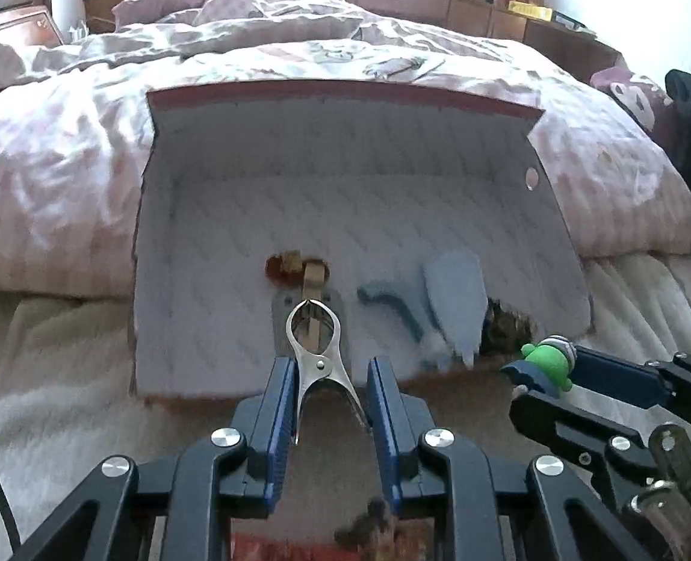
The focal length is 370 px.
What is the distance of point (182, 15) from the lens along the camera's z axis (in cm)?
77.4

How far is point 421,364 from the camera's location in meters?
0.223

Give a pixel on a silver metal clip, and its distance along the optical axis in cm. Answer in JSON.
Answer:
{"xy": [316, 350], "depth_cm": 13.5}

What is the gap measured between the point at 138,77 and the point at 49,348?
313mm

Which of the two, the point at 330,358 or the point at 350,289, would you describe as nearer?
the point at 330,358

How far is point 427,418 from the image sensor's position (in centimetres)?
9.1

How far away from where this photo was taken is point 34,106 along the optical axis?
0.812ft

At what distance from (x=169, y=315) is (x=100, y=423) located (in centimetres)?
8.4

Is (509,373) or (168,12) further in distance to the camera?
(168,12)

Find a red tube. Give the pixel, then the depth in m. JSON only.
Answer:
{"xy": [298, 558], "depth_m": 0.134}

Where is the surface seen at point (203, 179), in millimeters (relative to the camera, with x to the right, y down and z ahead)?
(-106, -76, 254)

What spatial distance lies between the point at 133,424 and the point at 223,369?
67mm

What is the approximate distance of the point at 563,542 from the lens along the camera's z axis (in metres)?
0.045

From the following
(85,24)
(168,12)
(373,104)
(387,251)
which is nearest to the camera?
(373,104)

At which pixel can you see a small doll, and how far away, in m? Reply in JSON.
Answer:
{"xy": [386, 534], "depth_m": 0.142}

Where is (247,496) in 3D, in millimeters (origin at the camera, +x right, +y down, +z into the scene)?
(-20, 45, 65)

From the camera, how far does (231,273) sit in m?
0.232

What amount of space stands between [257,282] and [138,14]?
1.123m

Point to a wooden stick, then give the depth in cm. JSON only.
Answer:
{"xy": [311, 275], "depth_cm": 22.1}

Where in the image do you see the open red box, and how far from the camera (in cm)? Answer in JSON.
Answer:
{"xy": [353, 206], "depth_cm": 26.9}

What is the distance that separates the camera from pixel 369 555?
5.44 inches

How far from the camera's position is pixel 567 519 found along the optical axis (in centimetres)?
5.0
